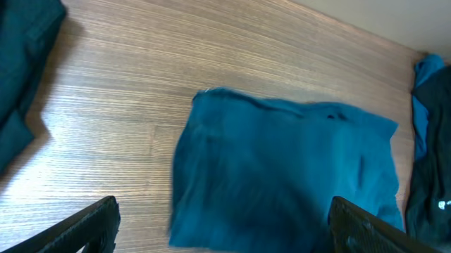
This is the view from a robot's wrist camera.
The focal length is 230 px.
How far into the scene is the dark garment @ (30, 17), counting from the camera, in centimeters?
The scene depth at the dark garment @ (30, 17) is 24.1 cm.
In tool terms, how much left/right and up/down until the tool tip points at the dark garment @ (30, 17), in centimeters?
Aligning the claw with the dark garment @ (30, 17) in the gripper's own frame takes 20.7 cm to the left and 7.1 cm up.
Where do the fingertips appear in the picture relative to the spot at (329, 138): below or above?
In the picture, the fingertips are below the spot at (329, 138).
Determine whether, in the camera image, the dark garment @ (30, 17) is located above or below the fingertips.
The dark garment @ (30, 17) appears above the fingertips in the camera image.
